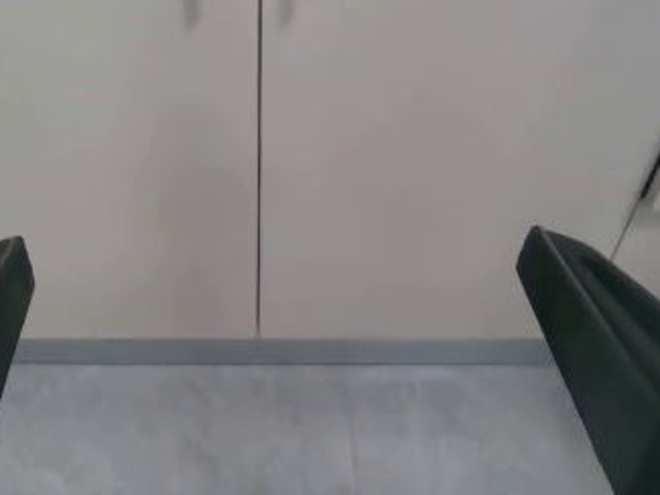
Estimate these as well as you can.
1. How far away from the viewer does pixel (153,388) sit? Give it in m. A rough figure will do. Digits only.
0.95
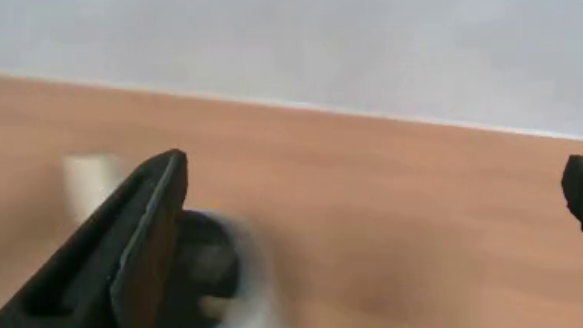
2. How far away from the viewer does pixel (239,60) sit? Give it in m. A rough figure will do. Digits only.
0.81
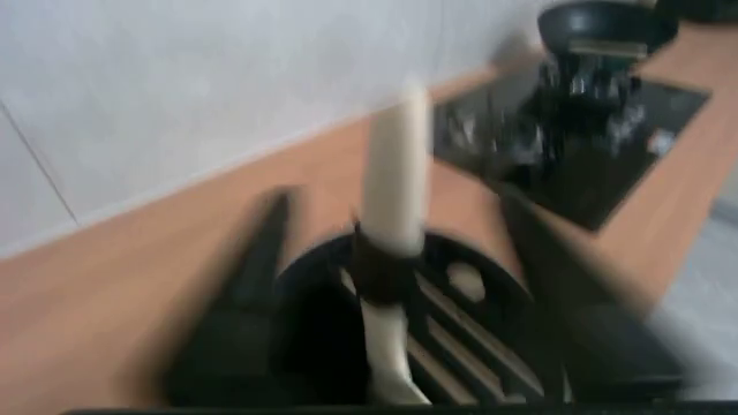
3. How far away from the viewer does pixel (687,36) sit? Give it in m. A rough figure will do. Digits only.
1.17
